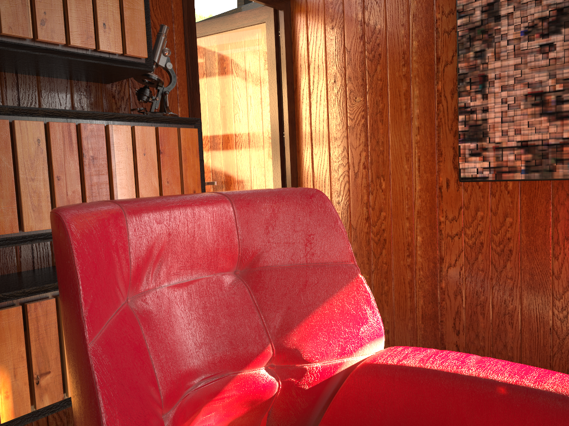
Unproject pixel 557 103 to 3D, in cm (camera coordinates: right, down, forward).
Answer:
(104, -42, 187)

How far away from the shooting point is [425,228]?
2.32 m

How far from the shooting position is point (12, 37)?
137 cm

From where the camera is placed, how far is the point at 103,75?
1.73m

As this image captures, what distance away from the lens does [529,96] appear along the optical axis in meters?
1.92

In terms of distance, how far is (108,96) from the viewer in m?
1.90

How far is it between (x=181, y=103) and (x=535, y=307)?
5.68 feet

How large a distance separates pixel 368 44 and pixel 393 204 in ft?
2.63

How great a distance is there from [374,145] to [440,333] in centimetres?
96

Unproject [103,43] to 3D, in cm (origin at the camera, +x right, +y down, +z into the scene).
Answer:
(-57, -53, 154)

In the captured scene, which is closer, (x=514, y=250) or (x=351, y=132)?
(x=514, y=250)

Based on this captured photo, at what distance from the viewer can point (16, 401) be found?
4.49ft

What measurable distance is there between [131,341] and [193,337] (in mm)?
192

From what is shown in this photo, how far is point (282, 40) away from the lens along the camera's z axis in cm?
269

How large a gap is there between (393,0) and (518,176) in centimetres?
101

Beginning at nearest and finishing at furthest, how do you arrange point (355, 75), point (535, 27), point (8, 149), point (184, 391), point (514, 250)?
point (184, 391), point (8, 149), point (535, 27), point (514, 250), point (355, 75)

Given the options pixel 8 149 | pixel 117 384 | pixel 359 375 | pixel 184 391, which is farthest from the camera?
pixel 8 149

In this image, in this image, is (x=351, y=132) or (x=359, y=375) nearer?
(x=359, y=375)

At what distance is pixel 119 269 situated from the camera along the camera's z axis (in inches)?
29.2

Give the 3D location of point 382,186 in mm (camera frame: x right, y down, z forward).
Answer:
(485, -134, 2449)

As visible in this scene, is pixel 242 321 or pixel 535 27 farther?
pixel 535 27

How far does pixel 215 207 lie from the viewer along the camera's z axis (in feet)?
3.05

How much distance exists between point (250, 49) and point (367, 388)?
7.63 ft
